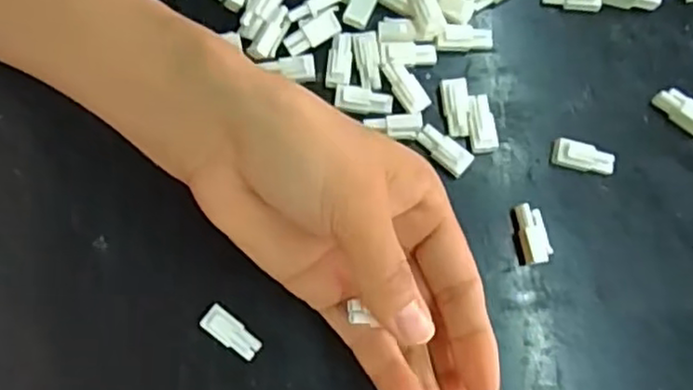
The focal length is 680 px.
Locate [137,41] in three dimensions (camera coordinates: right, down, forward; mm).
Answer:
(-74, -54, 236)

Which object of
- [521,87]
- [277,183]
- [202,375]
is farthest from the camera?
[521,87]

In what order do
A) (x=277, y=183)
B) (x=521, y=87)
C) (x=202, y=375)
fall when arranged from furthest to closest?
(x=521, y=87) > (x=202, y=375) > (x=277, y=183)

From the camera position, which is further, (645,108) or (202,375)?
(645,108)

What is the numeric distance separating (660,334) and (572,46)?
0.426 feet

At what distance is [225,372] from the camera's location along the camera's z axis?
275 millimetres

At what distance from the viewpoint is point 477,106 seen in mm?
296

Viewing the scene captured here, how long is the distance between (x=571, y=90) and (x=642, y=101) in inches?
1.28

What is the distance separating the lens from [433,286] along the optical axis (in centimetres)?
25.6

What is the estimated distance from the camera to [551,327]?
28.5 cm

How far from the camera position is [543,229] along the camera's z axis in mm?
283

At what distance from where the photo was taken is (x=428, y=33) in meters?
0.293

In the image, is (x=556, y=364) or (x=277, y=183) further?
(x=556, y=364)

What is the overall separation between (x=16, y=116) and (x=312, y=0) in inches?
5.51

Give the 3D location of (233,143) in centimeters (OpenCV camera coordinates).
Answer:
(-3.8, -1.7, 22.4)

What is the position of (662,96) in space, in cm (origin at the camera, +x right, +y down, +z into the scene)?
(13.7, -4.3, 29.9)

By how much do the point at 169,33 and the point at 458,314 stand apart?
0.145 meters

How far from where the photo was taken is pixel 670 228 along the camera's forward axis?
296 millimetres

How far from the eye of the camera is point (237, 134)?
22.3cm

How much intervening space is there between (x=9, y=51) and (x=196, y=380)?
152mm

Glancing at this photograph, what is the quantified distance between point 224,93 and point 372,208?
0.063 m

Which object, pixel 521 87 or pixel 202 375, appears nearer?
pixel 202 375

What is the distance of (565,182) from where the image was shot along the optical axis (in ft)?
0.976
